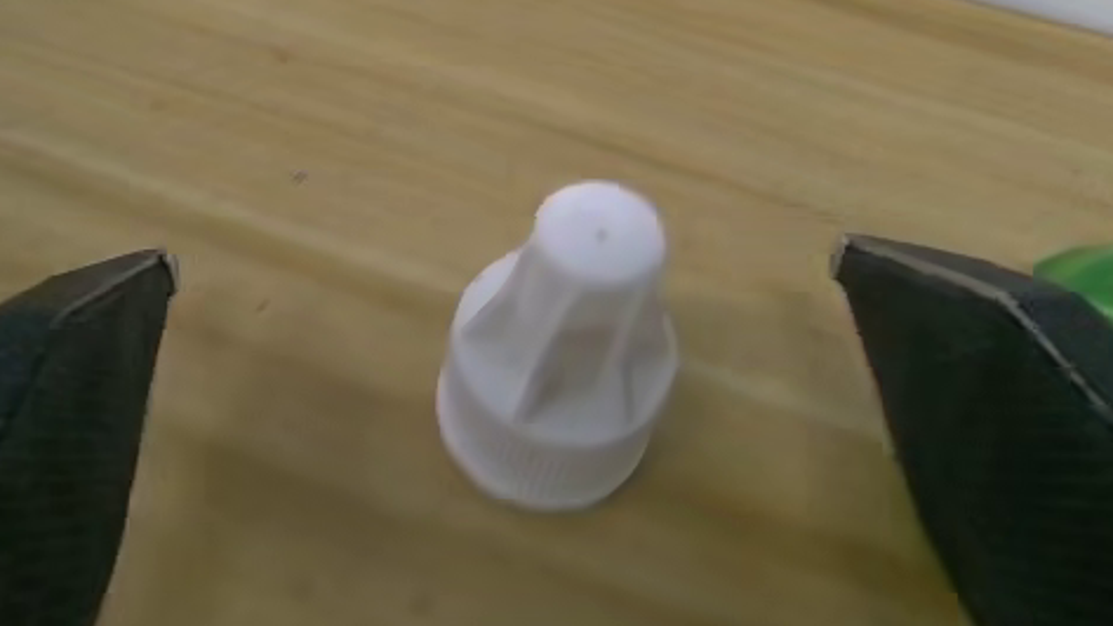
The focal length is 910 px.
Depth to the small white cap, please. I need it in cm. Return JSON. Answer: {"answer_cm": 8.9}
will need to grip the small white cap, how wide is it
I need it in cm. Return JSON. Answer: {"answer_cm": 2.4}
